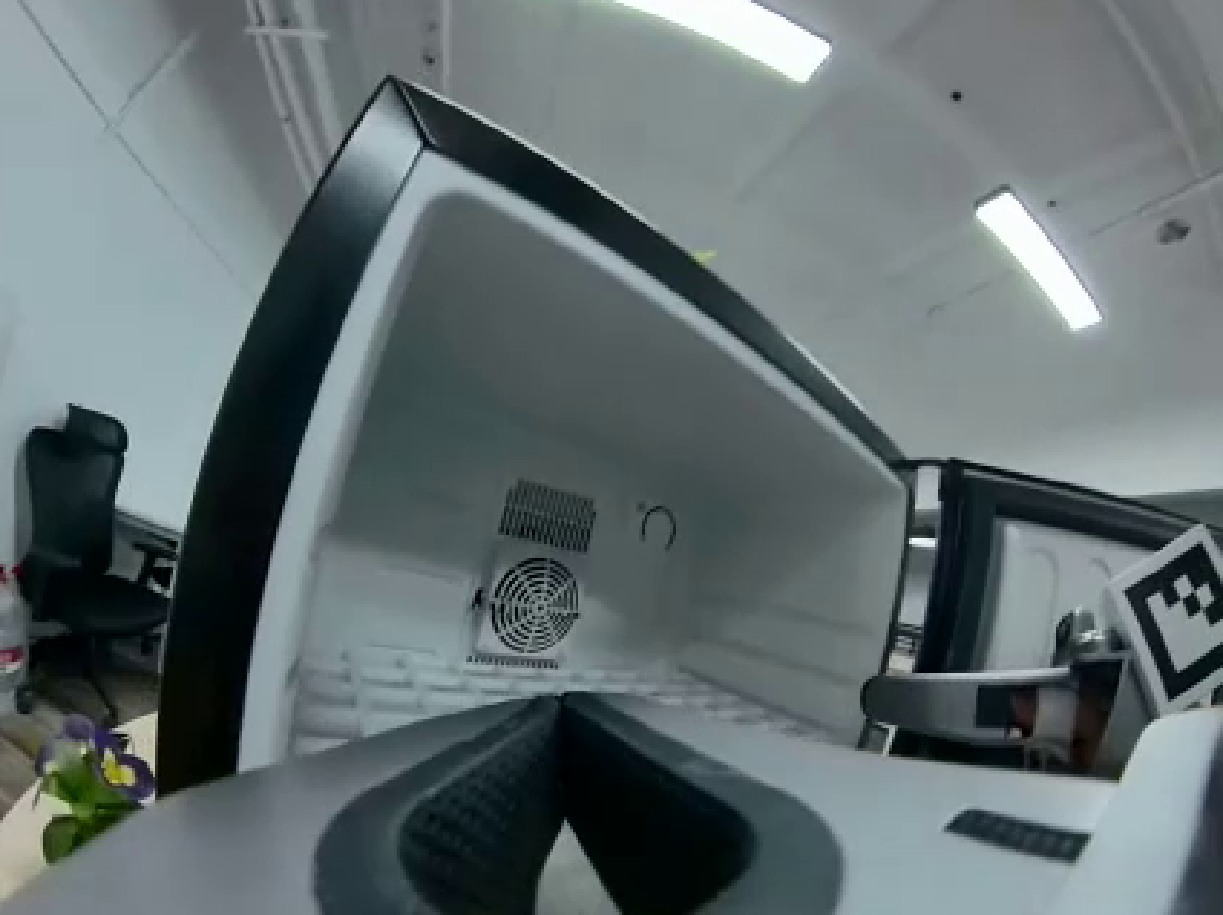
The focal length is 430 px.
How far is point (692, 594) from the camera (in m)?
0.433
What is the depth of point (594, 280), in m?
0.146
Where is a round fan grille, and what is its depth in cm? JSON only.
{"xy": [539, 594], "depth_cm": 35.7}
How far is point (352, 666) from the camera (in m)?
0.267
